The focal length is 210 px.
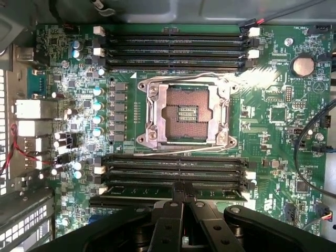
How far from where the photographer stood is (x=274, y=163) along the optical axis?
21.0 cm

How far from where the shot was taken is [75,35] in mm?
215

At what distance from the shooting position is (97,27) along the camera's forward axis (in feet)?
0.636

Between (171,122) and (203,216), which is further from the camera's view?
(171,122)

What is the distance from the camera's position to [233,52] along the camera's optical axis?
20.6 cm

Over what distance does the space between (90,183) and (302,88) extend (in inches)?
9.50

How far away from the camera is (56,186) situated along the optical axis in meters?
0.224

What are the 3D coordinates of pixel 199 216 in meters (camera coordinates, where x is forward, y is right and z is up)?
(0.097, 0.015, -0.041)

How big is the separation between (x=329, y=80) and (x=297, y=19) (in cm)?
6.9

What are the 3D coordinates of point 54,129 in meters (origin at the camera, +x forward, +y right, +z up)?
(0.221, -0.121, -0.001)

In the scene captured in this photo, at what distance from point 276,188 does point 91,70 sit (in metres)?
0.229

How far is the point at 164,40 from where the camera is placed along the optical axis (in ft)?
0.684

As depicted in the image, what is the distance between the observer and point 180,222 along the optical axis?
0.289 ft

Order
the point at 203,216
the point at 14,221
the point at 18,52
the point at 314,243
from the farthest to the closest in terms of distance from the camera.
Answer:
the point at 18,52 → the point at 14,221 → the point at 203,216 → the point at 314,243

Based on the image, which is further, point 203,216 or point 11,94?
point 11,94

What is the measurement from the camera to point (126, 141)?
21.7cm

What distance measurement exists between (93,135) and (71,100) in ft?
0.145
